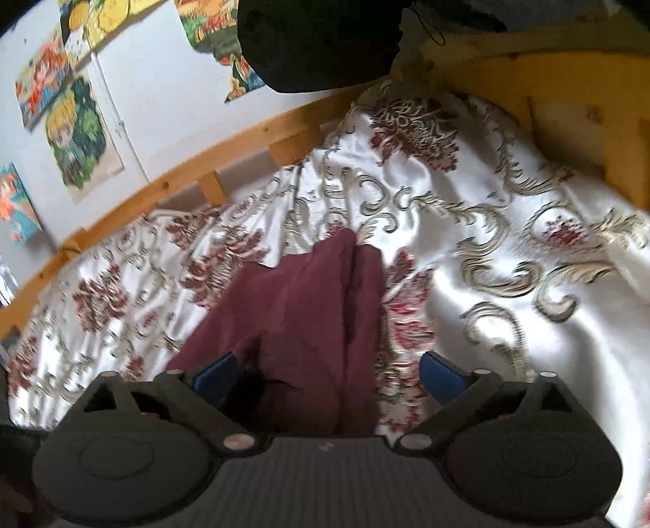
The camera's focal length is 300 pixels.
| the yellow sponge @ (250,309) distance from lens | no yellow sponge visible |
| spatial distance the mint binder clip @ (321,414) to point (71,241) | not visible |
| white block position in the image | white block not visible |
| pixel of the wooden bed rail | (171,187) |
